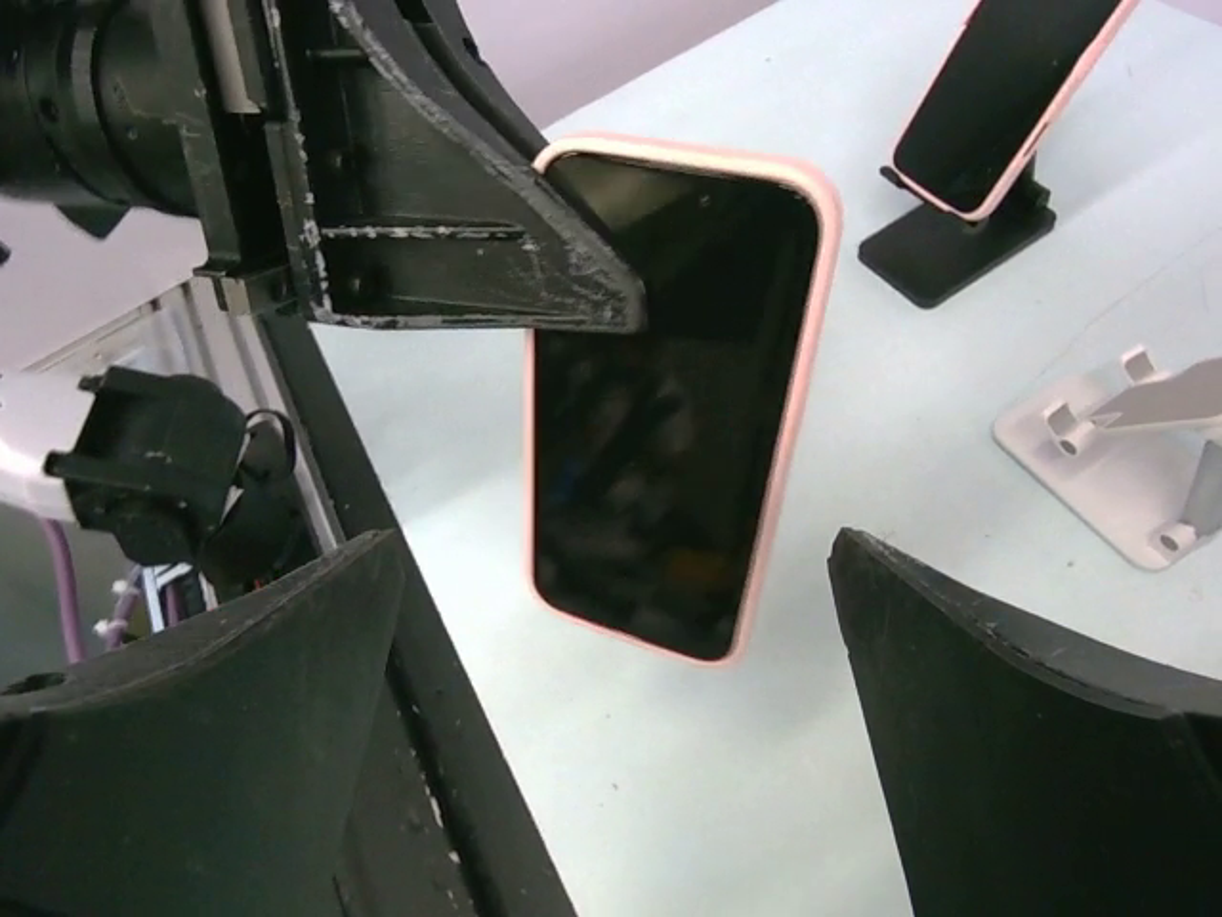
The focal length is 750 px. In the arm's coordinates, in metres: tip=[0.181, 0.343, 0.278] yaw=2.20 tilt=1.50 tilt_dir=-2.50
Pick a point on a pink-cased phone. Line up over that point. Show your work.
Pink-cased phone: at (799, 176)
Where the gripper would land: (735, 798)
Offset right in the image ≈ 0.047 m
Offset up in the image ≈ 0.070 m
Image right, in the arm's axes = (cos(yaw), sin(yaw)) = (cos(2.20), sin(2.20)) = (-0.589, 0.808)
Image up, in the arm's axes = (-sin(yaw), cos(yaw)) = (-0.808, -0.589)
Move = offset right · image right + offset up · image up = 0.047 · (-0.589, 0.808) + 0.070 · (-0.808, -0.589) = (-0.084, -0.003) m
New position = tip + move = (0.181, 0.343) + (-0.084, -0.003) = (0.097, 0.340) m
Length of the move = √((-0.084)² + (-0.003)²) = 0.084 m
Already lined up (within 0.02 m)? 0.084 ≥ 0.02, so no
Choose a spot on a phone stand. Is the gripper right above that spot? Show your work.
Phone stand: at (1127, 453)
Where the gripper would land: (735, 798)
Offset right in the image ≈ 0.228 m
Offset up in the image ≈ 0.160 m
Image right, in the arm's axes = (cos(yaw), sin(yaw)) = (cos(2.20), sin(2.20)) = (-0.589, 0.808)
Image up, in the arm's axes = (-sin(yaw), cos(yaw)) = (-0.808, -0.589)
Move = offset right · image right + offset up · image up = 0.228 · (-0.589, 0.808) + 0.160 · (-0.808, -0.589) = (-0.264, 0.090) m
New position = tip + move = (0.181, 0.343) + (-0.264, 0.090) = (-0.083, 0.433) m
Length of the move = √((-0.264)² + 0.090²) = 0.279 m
Lined up (within 0.02 m)? 0.279 ≥ 0.02, so no
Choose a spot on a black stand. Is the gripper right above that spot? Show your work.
Black stand: at (930, 253)
Where the gripper would land: (735, 798)
Offset right in the image ≈ 0.162 m
Offset up in the image ≈ 0.324 m
Image right, in the arm's axes = (cos(yaw), sin(yaw)) = (cos(2.20), sin(2.20)) = (-0.589, 0.808)
Image up, in the arm's axes = (-sin(yaw), cos(yaw)) = (-0.808, -0.589)
Move = offset right · image right + offset up · image up = 0.162 · (-0.589, 0.808) + 0.324 · (-0.808, -0.589) = (-0.357, -0.060) m
New position = tip + move = (0.181, 0.343) + (-0.357, -0.060) = (-0.176, 0.283) m
Length of the move = √((-0.357)² + (-0.060)²) = 0.362 m
Lined up (within 0.02 m)? 0.362 ≥ 0.02, so no
